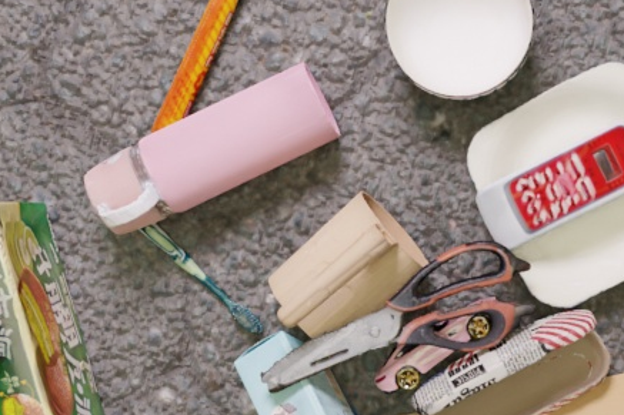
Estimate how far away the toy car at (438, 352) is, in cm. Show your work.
Edges: (374, 382), (512, 304)
True size across the line of sight: about 12.9 cm
Size in pixels = sqrt((512 - 374)^2 + (382 - 304)^2) = 159 px
Focal length: about 1310 px
Distance = focal length * true size / size in pixels = 1310 * 12.9 / 159 = 106.3 cm
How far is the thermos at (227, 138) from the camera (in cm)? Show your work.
Edges: (92, 206), (324, 96)
True size across the line of sight: about 20.3 cm
Size in pixels = sqrt((324 - 92)^2 + (206 - 96)^2) = 257 px
Distance = focal length * true size / size in pixels = 1310 * 20.3 / 257 = 103.5 cm
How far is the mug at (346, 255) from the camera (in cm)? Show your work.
Edges: (284, 326), (397, 222)
True size across the line of sight: about 12.1 cm
Size in pixels = sqrt((397 - 284)^2 + (326 - 222)^2) = 154 px
Distance = focal length * true size / size in pixels = 1310 * 12.1 / 154 = 102.9 cm
